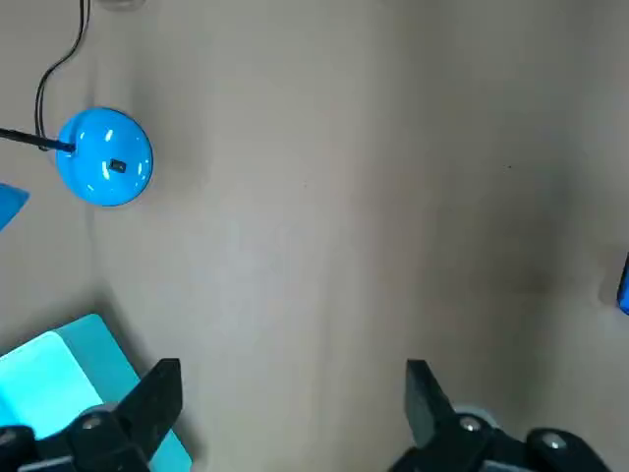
> How far does the screw at 468,423 lie from the point of view of this shot? Roughly is fine. Answer in a sentence.
It's roughly 9 centimetres from the lens.
> Give the lateral move that would center the gripper on the screw at 468,423. Roughly is fine. Tell me briefly.
Around 5 centimetres to the right.
